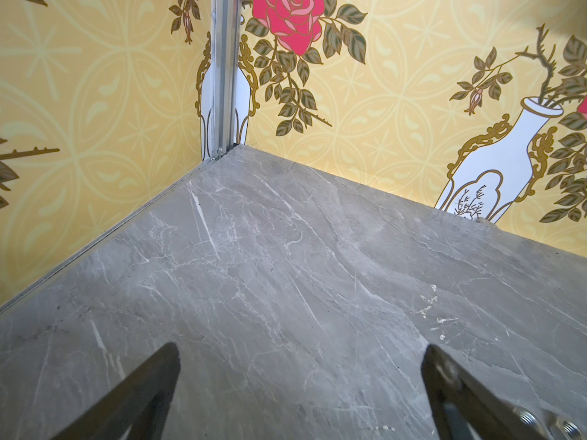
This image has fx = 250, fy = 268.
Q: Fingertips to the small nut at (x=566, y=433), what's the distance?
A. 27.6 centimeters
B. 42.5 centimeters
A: A
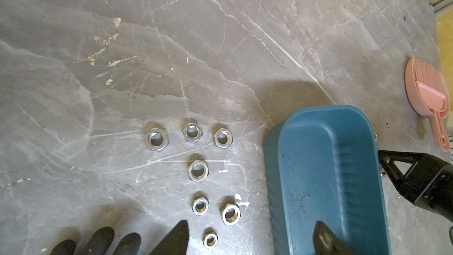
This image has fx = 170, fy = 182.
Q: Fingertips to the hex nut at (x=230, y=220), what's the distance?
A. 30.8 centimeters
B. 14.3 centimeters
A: B
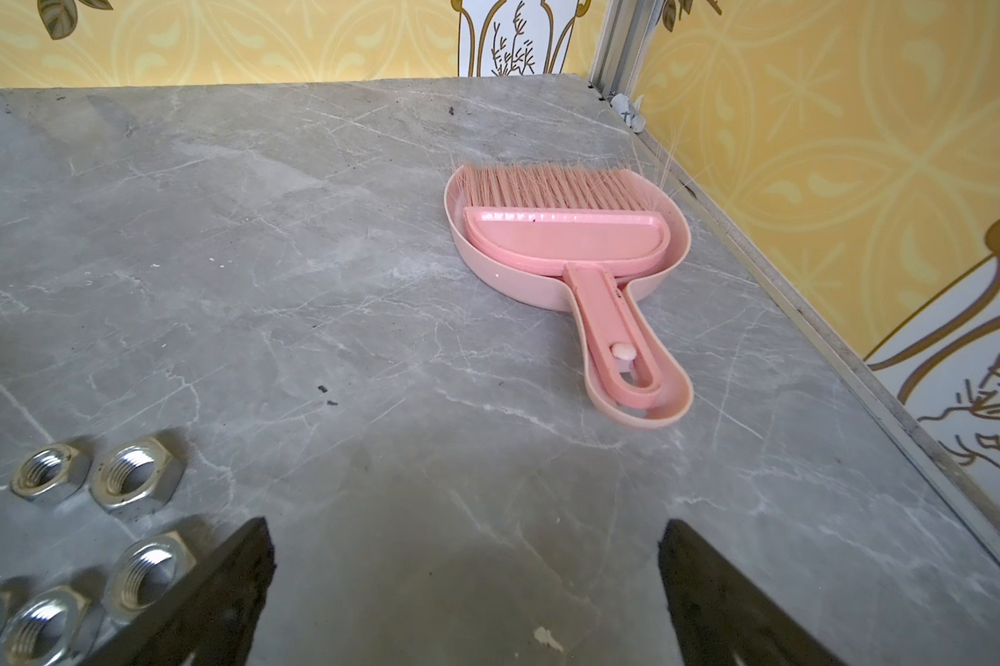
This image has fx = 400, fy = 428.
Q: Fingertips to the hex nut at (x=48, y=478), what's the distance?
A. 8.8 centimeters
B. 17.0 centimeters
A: B
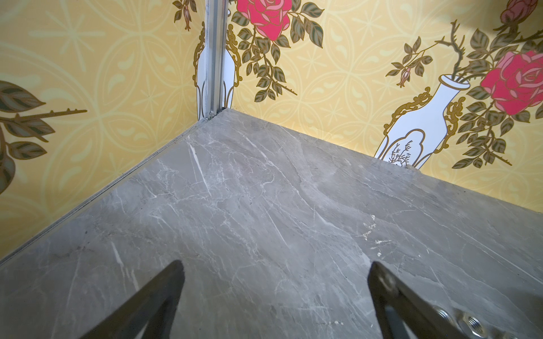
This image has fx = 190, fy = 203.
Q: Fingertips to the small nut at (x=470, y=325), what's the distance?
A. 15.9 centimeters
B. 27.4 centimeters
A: B
